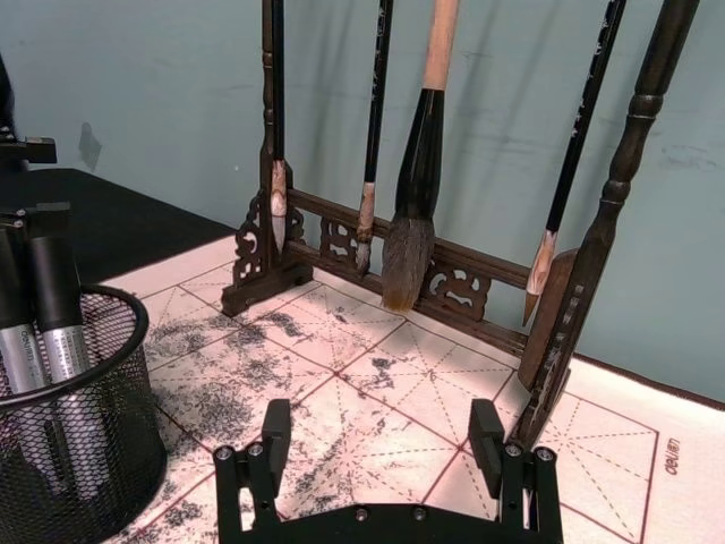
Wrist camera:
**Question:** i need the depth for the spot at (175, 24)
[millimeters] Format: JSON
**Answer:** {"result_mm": 514}

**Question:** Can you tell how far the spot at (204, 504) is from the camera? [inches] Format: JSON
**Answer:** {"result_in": 9.1}

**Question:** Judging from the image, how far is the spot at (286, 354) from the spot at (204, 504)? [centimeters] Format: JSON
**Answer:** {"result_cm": 13.0}

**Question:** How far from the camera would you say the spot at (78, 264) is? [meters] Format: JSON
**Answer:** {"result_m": 0.445}

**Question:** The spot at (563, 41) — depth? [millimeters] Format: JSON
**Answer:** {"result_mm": 312}

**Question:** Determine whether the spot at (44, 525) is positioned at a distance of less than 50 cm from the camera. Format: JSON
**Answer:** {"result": true}

